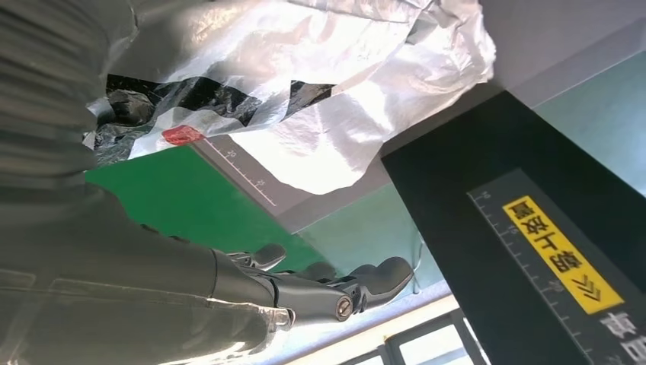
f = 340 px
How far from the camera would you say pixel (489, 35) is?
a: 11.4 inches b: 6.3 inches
a
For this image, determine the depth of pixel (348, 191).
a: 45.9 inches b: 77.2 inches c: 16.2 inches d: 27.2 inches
c
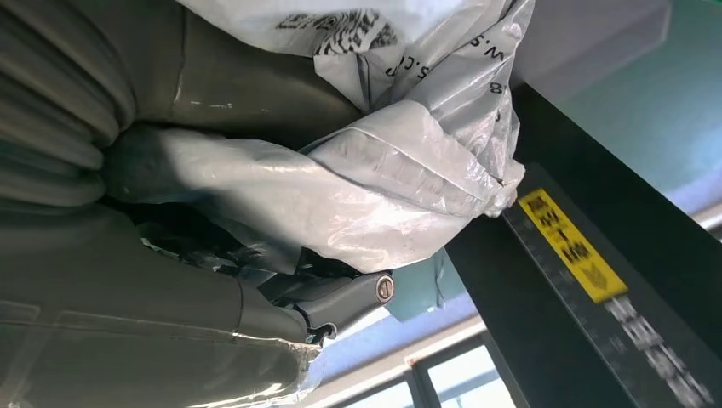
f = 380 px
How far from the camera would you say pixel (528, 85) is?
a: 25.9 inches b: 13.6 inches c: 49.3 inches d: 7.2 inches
b
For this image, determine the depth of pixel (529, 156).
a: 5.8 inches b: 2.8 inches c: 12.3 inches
c
